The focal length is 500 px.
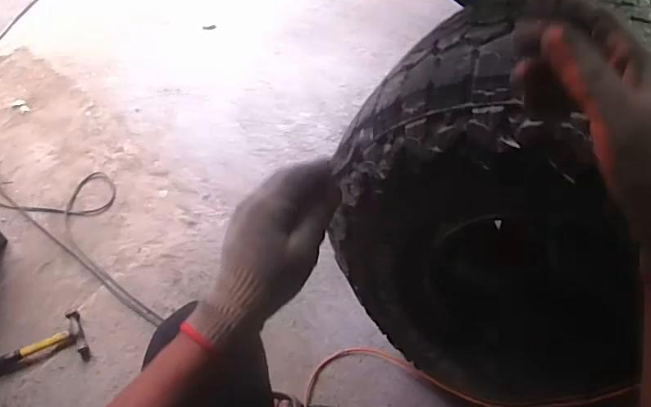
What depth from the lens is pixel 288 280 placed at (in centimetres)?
40.4

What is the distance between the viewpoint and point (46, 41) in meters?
1.402

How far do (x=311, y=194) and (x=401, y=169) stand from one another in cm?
17.4

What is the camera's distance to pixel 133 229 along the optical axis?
1.107 meters

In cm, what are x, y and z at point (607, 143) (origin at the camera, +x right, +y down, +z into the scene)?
(15.6, -3.2, 24.2)

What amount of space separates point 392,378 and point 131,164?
806 millimetres

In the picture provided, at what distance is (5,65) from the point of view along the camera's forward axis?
1.357m

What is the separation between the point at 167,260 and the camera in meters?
1.067

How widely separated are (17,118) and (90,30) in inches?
15.31

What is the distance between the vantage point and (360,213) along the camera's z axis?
2.138 feet

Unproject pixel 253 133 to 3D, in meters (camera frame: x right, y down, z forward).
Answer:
(-0.183, -0.180, 1.274)

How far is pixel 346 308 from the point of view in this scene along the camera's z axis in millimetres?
1032

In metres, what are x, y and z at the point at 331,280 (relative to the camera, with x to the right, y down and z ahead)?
(0.015, 0.166, 1.076)

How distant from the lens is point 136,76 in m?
1.334

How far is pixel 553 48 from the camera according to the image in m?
0.248

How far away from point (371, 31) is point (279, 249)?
4.170 ft
